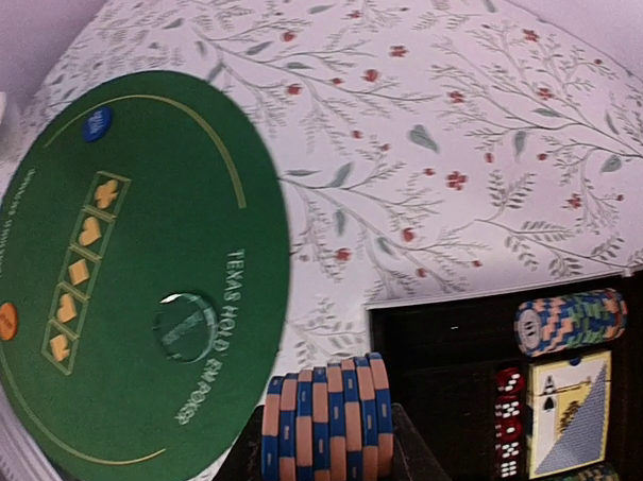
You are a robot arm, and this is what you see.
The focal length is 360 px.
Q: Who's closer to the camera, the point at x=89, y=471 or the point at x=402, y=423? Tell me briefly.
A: The point at x=402, y=423 is in front.
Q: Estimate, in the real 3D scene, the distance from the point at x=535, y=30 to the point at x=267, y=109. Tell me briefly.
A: I get 292 millimeters.
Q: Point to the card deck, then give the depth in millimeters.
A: x=568, y=414, 197 millimeters
